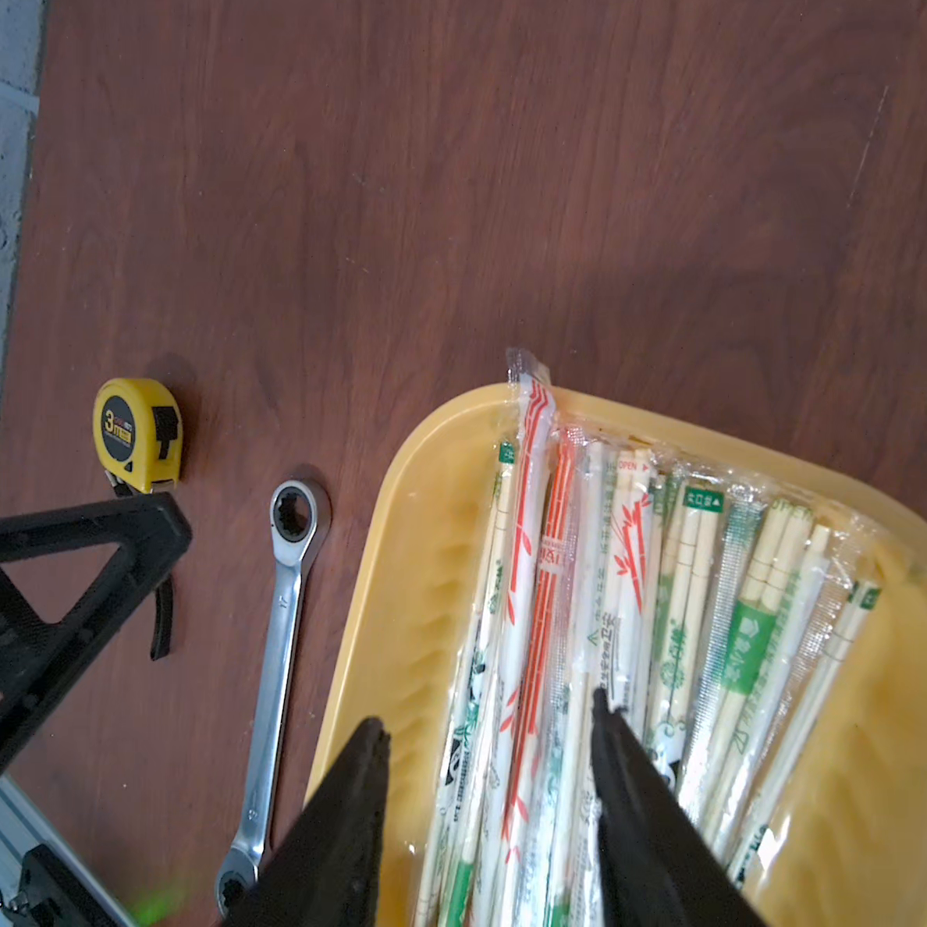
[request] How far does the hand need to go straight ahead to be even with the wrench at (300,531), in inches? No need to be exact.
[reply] 6 inches
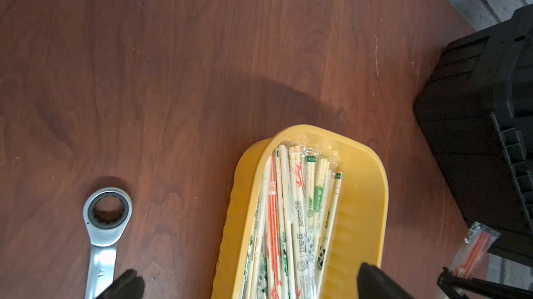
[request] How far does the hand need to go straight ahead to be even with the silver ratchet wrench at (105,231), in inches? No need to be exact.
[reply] 2 inches
